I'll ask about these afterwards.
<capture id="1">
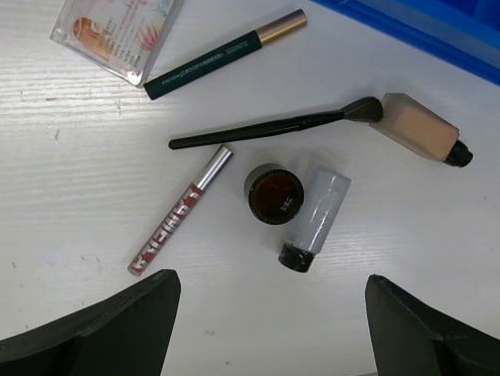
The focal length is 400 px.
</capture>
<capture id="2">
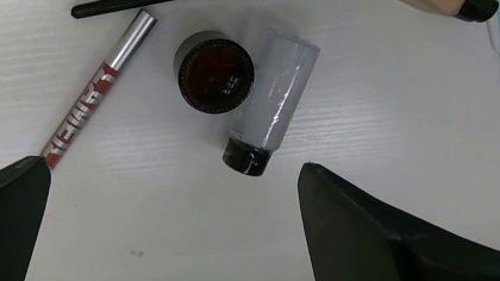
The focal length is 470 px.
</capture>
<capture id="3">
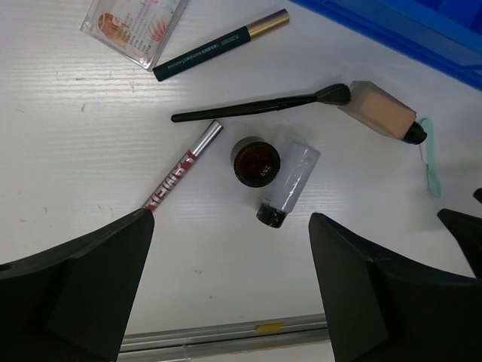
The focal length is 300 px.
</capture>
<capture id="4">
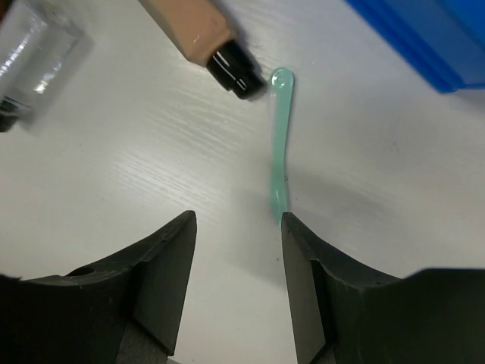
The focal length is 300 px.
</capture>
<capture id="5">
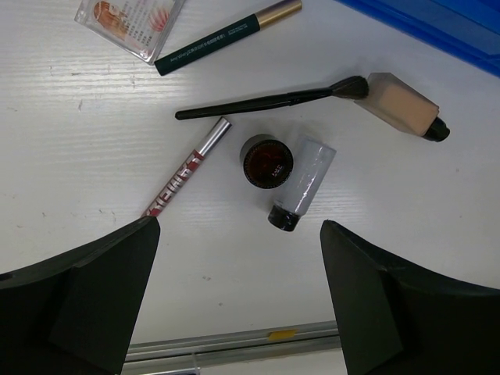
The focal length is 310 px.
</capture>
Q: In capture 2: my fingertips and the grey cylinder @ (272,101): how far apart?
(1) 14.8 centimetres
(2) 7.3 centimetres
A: 1
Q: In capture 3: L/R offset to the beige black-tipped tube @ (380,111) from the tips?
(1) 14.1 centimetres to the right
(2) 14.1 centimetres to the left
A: 1
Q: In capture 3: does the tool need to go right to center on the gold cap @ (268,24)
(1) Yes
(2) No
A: 1
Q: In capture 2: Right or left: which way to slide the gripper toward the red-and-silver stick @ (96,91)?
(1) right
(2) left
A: 2
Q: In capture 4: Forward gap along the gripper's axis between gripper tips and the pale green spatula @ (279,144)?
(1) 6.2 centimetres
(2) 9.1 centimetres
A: 1
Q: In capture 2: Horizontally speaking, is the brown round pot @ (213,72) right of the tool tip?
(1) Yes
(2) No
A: 1
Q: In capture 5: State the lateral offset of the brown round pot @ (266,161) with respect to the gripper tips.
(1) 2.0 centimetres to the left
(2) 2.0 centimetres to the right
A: 2
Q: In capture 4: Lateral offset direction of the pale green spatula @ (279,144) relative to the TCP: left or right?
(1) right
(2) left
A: 1
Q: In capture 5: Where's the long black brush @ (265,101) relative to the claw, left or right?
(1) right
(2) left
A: 1
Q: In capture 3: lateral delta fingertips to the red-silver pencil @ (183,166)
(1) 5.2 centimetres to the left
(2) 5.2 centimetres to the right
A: 1
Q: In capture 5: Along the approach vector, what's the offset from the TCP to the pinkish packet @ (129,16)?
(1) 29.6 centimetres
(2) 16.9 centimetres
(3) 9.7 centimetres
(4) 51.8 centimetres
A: 2
